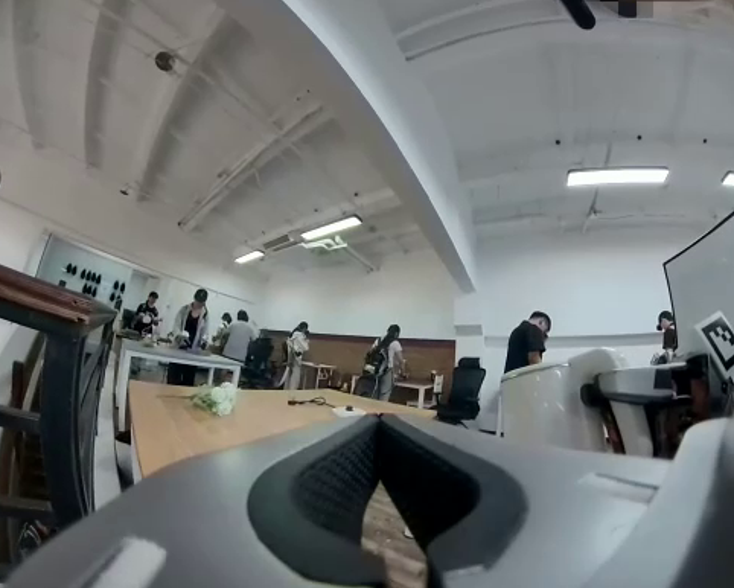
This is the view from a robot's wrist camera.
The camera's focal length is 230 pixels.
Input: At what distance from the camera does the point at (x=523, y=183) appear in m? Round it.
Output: 2.6 m.
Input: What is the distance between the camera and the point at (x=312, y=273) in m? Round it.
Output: 6.0 m.
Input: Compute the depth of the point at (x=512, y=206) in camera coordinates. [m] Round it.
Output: 3.1 m.
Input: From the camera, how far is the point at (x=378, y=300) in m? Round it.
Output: 4.7 m.
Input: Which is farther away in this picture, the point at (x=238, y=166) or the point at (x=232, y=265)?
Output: The point at (x=232, y=265).
